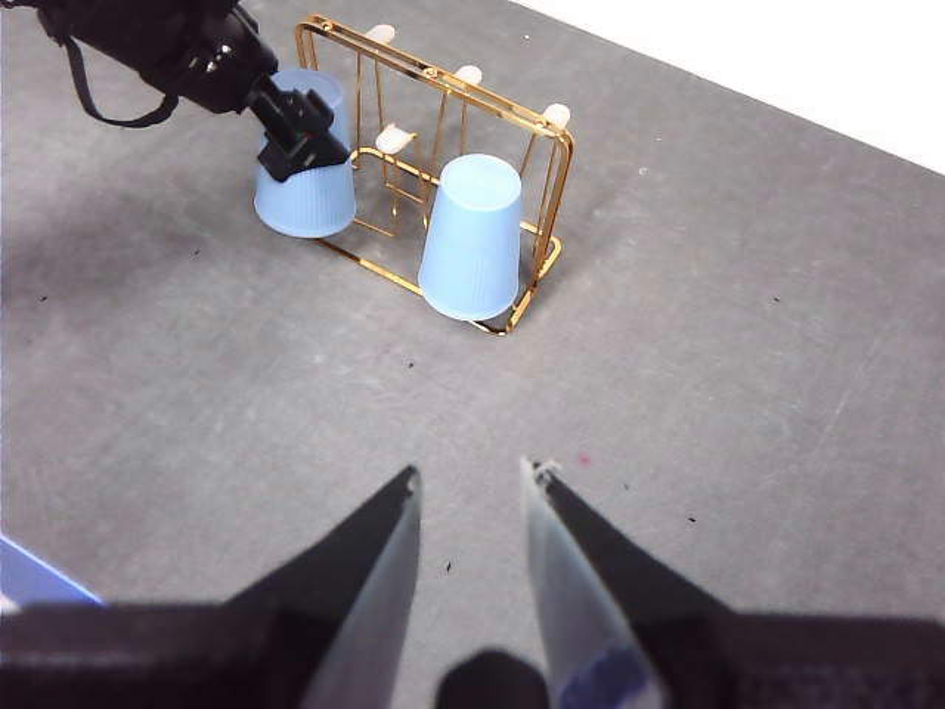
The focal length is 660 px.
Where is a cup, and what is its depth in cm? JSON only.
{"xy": [467, 279], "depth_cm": 48.8}
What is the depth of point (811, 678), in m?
0.054
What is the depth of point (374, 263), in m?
0.589
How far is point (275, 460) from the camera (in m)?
0.485
